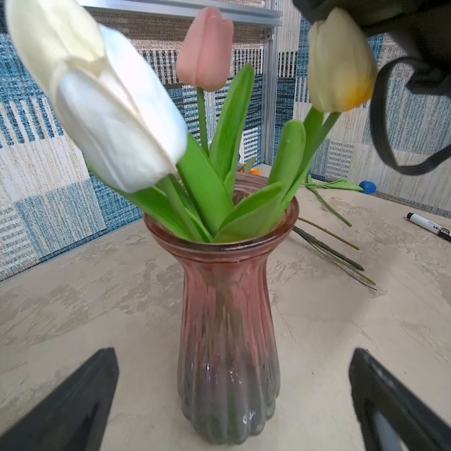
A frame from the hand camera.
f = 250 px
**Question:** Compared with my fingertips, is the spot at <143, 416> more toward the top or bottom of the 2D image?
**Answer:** Bottom

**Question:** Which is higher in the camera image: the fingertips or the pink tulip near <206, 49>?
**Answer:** The pink tulip near <206, 49>

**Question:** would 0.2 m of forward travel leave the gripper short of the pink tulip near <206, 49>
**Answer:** No

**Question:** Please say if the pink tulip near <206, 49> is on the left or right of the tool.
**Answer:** left

